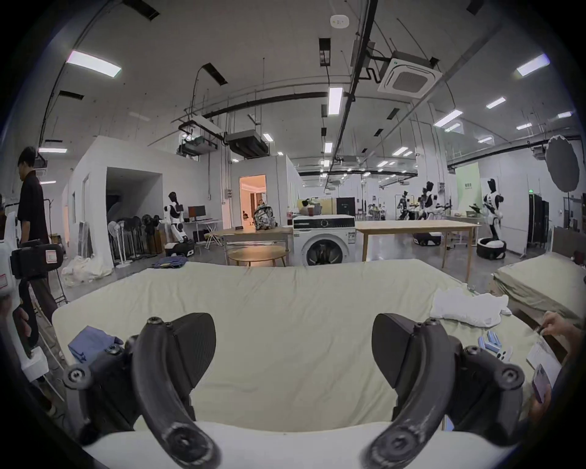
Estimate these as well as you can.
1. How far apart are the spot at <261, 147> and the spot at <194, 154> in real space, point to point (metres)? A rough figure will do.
2.66 m
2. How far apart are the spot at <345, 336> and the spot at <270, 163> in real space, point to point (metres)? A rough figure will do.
6.84 m
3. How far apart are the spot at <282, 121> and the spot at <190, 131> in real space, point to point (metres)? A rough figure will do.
4.42 m
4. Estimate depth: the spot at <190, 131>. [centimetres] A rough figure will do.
459 cm
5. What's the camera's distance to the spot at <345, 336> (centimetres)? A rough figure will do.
44 cm
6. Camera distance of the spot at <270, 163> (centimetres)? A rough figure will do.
645 cm
